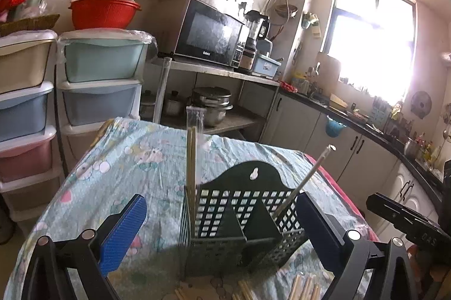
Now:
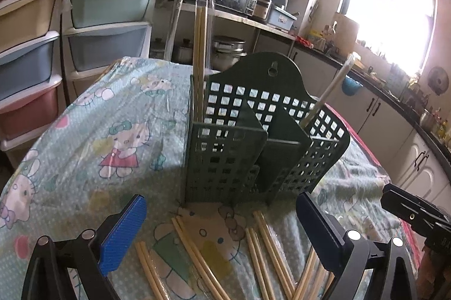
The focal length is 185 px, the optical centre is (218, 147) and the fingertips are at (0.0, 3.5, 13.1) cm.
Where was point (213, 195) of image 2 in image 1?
[206, 272]
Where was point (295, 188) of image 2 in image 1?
[274, 260]
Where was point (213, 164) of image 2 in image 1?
[206, 257]
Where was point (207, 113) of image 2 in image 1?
[198, 211]
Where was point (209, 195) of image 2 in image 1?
[203, 272]
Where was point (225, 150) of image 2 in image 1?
[214, 250]
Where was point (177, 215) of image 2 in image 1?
[178, 287]
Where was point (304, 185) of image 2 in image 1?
[280, 257]
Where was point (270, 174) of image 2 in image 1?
[251, 254]
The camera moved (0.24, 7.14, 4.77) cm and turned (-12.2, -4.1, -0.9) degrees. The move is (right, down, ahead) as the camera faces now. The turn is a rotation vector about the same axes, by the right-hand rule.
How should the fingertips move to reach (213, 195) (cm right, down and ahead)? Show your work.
Match in image 1: (206, 272)
Lens distortion: too large to triangulate
Depth ≈ 19.7 cm
Right of the camera ≈ -0.5 cm
Down from the camera ≈ 5.3 cm
From the fingertips = (right, down, depth) - fingertips = (-0.5, 5.3, 19.7) - (0.0, 3.5, 13.1) = (-0.5, 1.8, 6.6) cm
Is that point where the fingertips would close? no
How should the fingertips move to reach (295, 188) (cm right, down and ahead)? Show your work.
Match in image 1: (274, 260)
Lens distortion: too large to triangulate
Depth ≈ 21.8 cm
Right of the camera ≈ 9.9 cm
Down from the camera ≈ 5.4 cm
From the fingertips = (right, down, depth) - fingertips = (9.9, 5.4, 21.8) - (0.0, 3.5, 13.1) = (9.9, 1.9, 8.7) cm
Is that point where the fingertips would close? no
